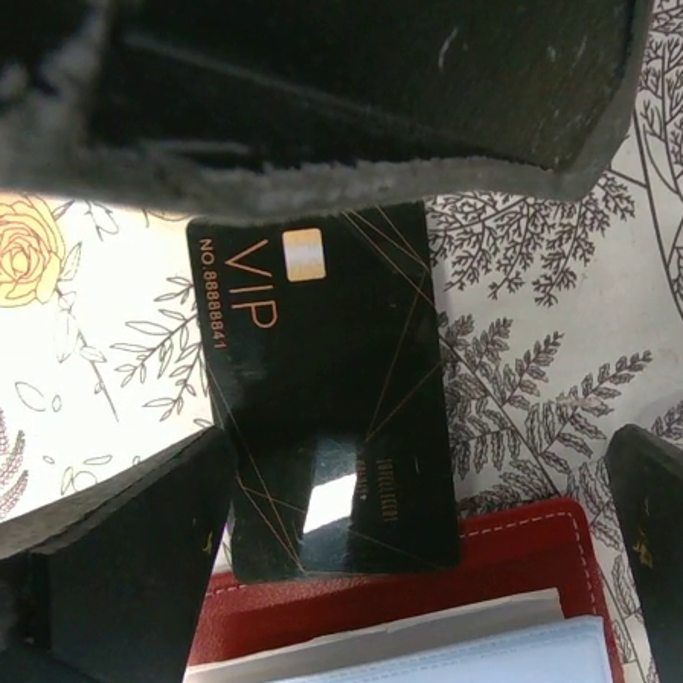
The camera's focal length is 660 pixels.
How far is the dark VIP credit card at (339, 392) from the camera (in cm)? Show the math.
Real size ~ 5.3 cm
Opposite edges: (212, 406), (441, 382)
Size in the image = sqrt((441 - 212)**2 + (406 - 382)**2) = 230 px
Distance from the camera = focal length * real size / size in the image = 660 * 5.3 / 230 = 15.2 cm
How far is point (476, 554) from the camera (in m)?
0.153
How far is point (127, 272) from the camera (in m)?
0.149
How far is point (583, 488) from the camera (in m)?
0.154
